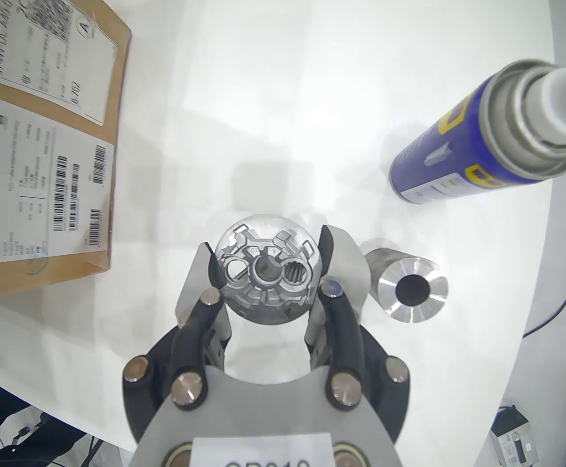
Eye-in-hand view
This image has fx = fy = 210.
Question: Kindly provide the distance between the spot at pixel 384,51 and the spot at pixel 258,449. Give it in centimetres. Number only.
Answer: 23.2

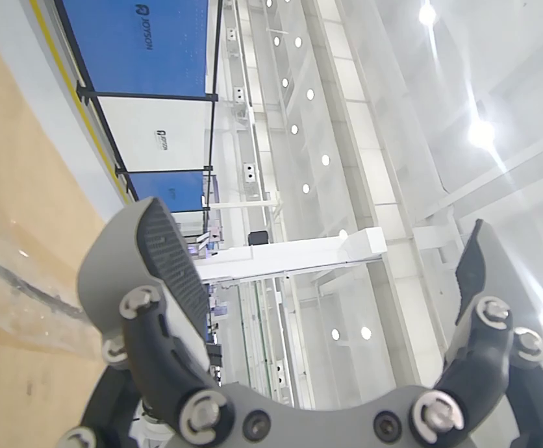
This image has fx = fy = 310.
Question: Kindly provide the distance between the spot at pixel 21,171 and the spot at pixel 532,132. Give it in centimetres. Number only.
Answer: 513.2

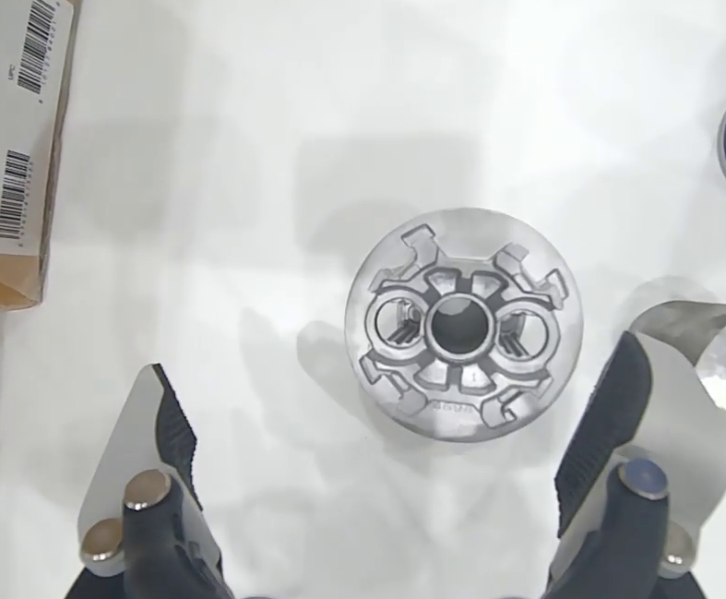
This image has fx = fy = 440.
Question: Kindly provide the distance between the spot at pixel 496,460 and the spot at pixel 222,295. Give it in centimetres. Number only.
Answer: 12.5

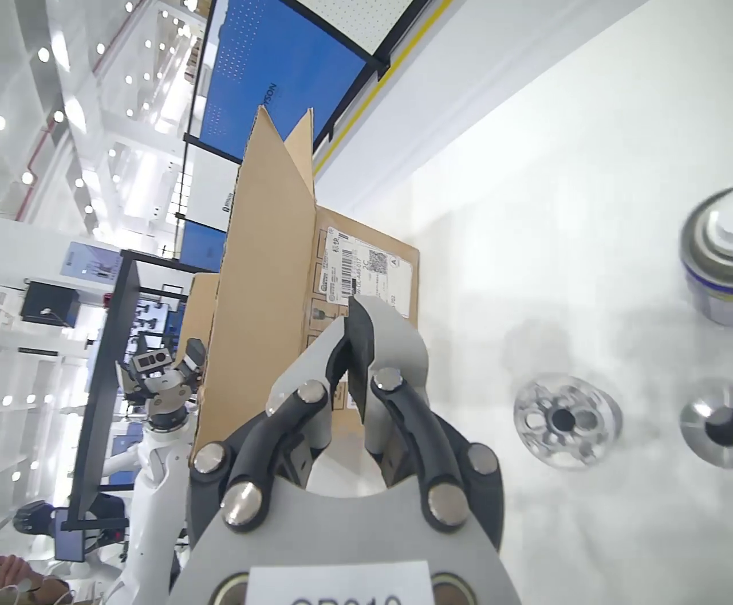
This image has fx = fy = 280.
Question: Kindly provide the distance between the spot at pixel 59,497 and the spot at pixel 204,199. Give it in centimetres. Number only.
Answer: 427.3

